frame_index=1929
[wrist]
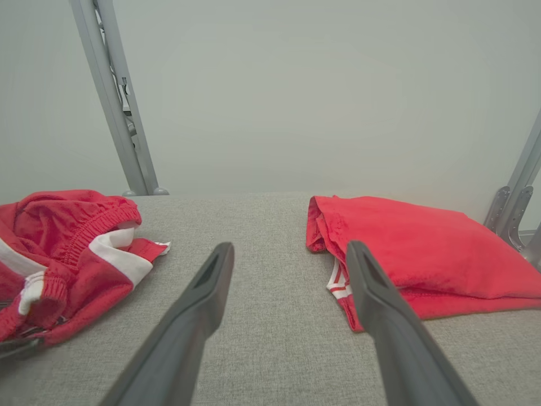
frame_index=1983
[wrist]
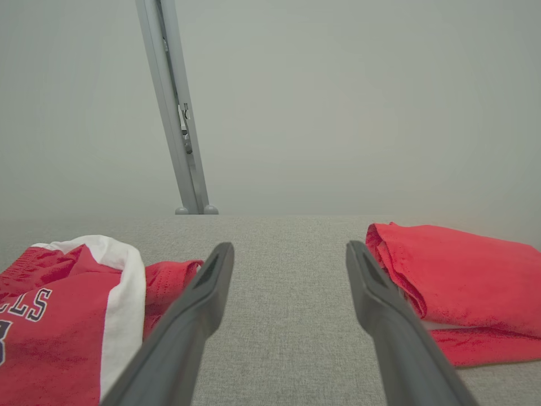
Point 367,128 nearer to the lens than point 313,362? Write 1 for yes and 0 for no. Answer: 0
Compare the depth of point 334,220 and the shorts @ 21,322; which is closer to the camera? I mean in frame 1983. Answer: the shorts @ 21,322
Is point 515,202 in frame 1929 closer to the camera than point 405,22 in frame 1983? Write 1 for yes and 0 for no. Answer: 0
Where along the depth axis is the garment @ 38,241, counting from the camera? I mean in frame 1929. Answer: 21.0 centimetres
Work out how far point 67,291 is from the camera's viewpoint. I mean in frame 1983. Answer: 18.9 centimetres
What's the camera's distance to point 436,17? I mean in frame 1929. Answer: 56.0 centimetres
